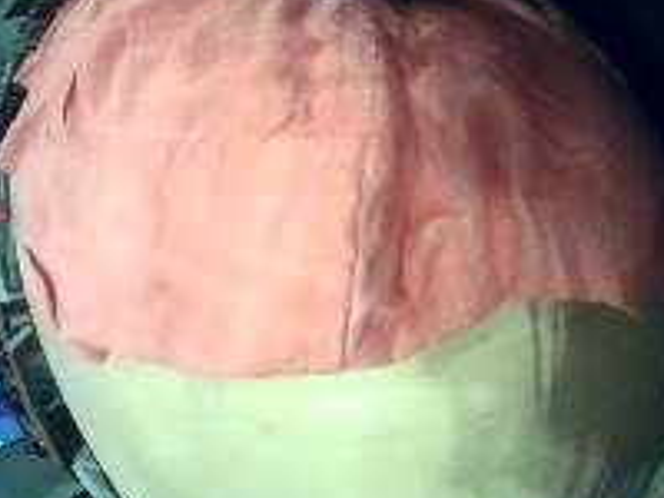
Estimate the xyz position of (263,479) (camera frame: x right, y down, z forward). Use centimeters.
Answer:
(-2.3, 9.2, 6.8)

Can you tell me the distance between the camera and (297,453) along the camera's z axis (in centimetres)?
6.4

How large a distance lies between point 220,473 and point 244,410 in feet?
0.17

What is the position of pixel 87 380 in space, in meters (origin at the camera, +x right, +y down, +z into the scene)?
(-0.203, 0.093, 0.122)

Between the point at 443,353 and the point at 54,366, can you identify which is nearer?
the point at 443,353

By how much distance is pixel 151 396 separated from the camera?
3.51 inches

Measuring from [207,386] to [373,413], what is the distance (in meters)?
0.06

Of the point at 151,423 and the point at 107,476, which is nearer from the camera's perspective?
the point at 151,423

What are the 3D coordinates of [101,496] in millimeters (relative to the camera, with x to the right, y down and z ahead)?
(-828, 844, 319)

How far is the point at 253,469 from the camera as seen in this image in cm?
7.0

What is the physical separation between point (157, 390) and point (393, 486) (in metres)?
0.11

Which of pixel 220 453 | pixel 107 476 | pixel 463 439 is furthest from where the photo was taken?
pixel 107 476

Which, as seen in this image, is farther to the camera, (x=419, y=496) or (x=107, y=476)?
(x=107, y=476)

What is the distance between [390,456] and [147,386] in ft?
0.39

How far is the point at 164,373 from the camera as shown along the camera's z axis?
0.08 meters

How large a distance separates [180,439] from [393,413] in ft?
0.36

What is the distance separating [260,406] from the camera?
0.07 m

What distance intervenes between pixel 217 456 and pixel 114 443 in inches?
6.73

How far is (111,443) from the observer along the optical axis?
122mm

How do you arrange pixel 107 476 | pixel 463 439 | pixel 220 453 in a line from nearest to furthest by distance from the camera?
1. pixel 463 439
2. pixel 220 453
3. pixel 107 476

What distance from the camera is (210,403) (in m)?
0.08

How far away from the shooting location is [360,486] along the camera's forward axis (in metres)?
0.06

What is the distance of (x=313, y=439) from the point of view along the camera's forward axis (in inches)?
2.47
